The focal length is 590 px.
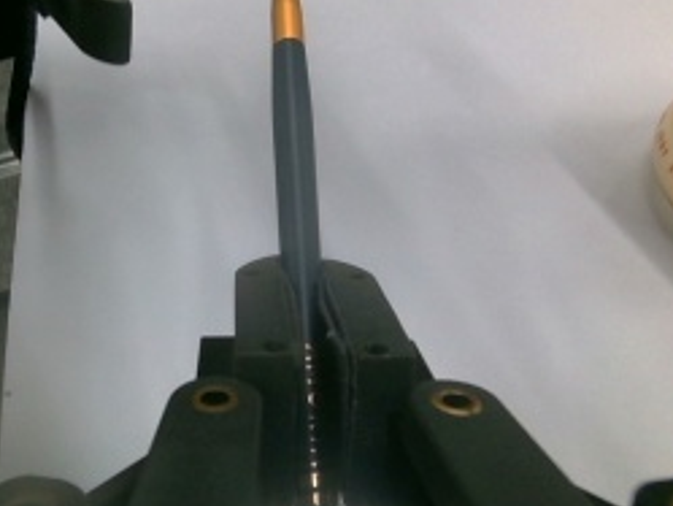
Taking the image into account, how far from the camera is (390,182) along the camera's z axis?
0.918ft

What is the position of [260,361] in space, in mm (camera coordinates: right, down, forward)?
(-10, 14, 73)

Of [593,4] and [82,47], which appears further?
[593,4]

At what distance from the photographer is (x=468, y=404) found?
0.231 ft

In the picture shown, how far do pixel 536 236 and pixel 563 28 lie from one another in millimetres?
156

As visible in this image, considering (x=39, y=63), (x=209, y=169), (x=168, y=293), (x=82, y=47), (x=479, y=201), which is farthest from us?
(x=39, y=63)

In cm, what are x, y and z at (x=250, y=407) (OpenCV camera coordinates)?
(-1.0, 1.8, 6.6)

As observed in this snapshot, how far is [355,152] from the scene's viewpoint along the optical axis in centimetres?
29.3

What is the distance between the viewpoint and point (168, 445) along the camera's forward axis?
58 millimetres

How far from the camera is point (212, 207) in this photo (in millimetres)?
274

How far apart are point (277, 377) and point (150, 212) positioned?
0.218 metres

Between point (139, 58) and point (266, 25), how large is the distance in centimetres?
8.2

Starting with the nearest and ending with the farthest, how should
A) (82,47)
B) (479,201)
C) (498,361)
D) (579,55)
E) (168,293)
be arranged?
(82,47)
(498,361)
(168,293)
(479,201)
(579,55)

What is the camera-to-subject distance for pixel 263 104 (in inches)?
12.65

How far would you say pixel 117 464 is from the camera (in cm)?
19.6

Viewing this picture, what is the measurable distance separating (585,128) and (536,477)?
270mm

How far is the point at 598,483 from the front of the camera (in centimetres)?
19.3

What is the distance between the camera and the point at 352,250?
255mm

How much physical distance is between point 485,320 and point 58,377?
0.168 m

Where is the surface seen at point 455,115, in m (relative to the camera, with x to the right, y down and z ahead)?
(0.058, -0.069, 0.308)

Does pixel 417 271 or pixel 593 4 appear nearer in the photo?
pixel 417 271

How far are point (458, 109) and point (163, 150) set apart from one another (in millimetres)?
152

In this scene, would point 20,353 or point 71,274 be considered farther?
point 71,274
